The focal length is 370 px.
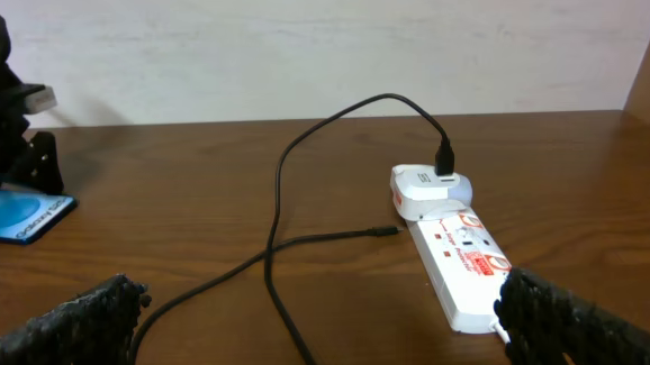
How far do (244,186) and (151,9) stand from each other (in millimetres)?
300

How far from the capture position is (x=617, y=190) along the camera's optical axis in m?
0.42

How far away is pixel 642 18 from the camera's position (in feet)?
1.83

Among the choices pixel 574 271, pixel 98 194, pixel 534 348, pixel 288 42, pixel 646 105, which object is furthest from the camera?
pixel 646 105

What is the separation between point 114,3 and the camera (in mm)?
494

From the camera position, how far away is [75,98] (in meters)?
0.56

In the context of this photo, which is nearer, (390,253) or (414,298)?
(414,298)

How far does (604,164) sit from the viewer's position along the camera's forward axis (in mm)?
472

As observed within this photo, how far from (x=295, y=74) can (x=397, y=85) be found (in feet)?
0.54

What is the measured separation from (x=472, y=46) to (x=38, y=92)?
23.13 inches

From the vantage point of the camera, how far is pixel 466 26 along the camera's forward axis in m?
0.55

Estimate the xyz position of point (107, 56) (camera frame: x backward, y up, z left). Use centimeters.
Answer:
(-53.1, 19.0, 32.9)

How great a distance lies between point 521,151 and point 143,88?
22.29 inches

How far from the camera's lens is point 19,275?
317mm

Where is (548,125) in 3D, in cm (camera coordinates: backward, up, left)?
(-57.5, 8.9, -34.6)

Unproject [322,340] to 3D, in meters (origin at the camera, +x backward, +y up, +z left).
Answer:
(-0.264, -0.114, 0.002)

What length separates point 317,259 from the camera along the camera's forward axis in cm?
33.3

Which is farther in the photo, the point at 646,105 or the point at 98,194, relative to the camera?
the point at 646,105

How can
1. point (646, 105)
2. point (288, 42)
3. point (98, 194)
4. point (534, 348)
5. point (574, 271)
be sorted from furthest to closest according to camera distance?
point (646, 105)
point (288, 42)
point (98, 194)
point (574, 271)
point (534, 348)

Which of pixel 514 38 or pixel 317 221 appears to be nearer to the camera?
pixel 317 221

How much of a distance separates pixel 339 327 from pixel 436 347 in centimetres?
7.0

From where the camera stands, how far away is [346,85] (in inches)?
22.97

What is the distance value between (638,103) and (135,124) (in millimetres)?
822
